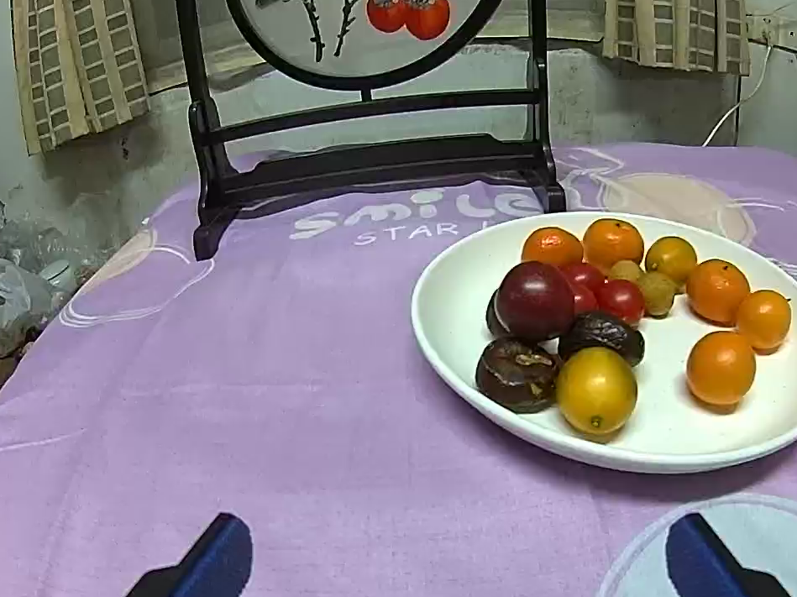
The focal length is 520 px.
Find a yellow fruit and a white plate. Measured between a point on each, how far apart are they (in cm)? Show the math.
Yellow fruit: at (594, 387), depth ≈ 22.0 cm
White plate: at (668, 432), depth ≈ 23.6 cm
Offset across the image ≈ 5.0 cm
Depth offset = 23.6 - 22.0 = 1.6 cm
Distance = sqrt(offset across the image^2 + depth offset^2) = sqrt(5.0^2 + 1.6^2) = 5.2 cm
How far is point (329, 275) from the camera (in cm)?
37.9
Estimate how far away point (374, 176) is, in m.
0.50
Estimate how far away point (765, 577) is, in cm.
7.9
